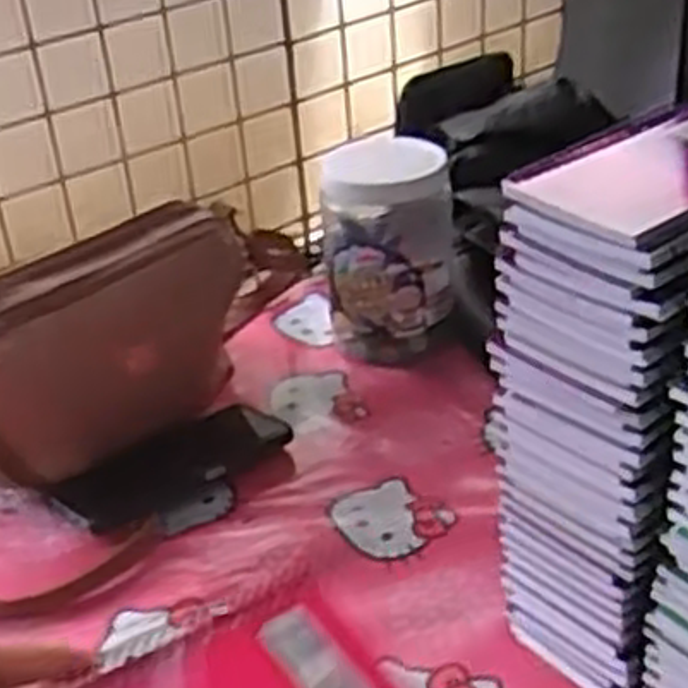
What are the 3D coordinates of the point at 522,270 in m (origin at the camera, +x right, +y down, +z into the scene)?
(0.085, -0.035, 0.574)

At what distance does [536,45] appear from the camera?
1.179 metres

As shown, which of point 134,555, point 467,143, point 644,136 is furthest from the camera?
point 467,143

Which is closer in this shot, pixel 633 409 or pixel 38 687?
pixel 38 687

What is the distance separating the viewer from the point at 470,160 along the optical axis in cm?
101.1

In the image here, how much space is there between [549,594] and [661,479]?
132mm

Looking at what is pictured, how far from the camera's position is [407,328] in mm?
942

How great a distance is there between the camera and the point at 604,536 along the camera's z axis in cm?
60.2

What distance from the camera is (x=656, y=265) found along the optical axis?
513mm

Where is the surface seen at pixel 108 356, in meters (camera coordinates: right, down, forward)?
(-0.157, 0.008, 0.804)

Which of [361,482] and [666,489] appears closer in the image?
[666,489]

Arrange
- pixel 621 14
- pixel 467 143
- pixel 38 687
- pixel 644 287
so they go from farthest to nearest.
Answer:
pixel 621 14 > pixel 467 143 > pixel 644 287 > pixel 38 687

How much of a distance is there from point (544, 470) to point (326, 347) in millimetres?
393

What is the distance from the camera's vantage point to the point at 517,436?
62.1cm

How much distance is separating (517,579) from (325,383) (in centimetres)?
30.8

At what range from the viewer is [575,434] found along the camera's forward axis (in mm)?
585

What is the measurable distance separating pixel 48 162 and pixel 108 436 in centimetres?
23.5

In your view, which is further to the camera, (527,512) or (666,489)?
(527,512)

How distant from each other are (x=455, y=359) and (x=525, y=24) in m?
0.387

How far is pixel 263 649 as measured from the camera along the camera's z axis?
0.451m

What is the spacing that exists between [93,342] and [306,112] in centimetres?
35.2

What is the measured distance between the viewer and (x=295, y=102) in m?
1.044

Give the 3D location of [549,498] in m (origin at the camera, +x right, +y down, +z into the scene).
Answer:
(0.107, 0.080, 0.623)
